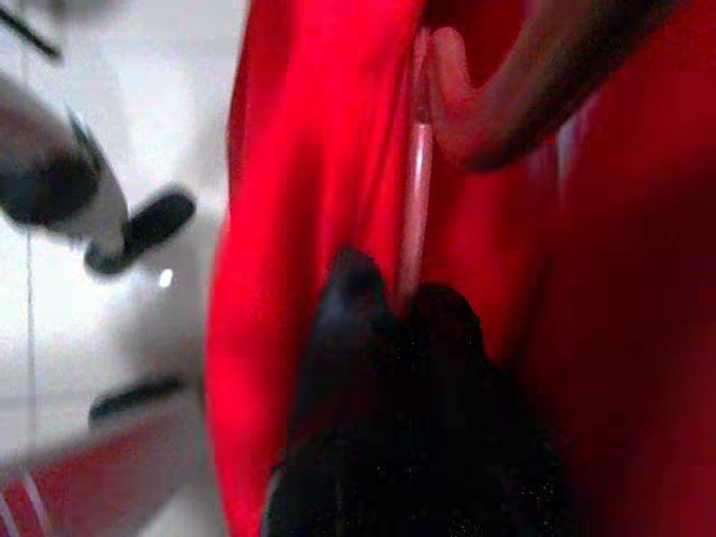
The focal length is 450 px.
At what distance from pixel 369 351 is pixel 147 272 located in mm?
677

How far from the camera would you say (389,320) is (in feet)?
0.232

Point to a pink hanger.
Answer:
(416, 189)

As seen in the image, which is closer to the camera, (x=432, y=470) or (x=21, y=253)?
(x=432, y=470)

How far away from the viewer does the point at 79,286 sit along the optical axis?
654 mm

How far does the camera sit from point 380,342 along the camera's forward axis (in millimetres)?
66

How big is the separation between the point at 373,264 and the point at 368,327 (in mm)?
16

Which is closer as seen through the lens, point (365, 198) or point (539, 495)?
point (539, 495)

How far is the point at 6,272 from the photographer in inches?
25.43

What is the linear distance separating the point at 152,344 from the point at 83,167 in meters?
0.341

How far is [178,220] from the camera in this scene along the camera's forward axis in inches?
25.89

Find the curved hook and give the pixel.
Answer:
(526, 112)

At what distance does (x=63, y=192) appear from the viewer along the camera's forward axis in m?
0.364

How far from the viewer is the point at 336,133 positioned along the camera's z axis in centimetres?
9.3

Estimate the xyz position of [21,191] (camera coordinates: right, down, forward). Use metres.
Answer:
(-0.253, -0.054, 0.338)

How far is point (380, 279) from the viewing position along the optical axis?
0.261 feet

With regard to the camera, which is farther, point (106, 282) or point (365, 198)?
point (106, 282)

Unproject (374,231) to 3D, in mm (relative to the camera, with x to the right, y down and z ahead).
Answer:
(3, -7, 92)

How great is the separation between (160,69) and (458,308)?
2.487 feet
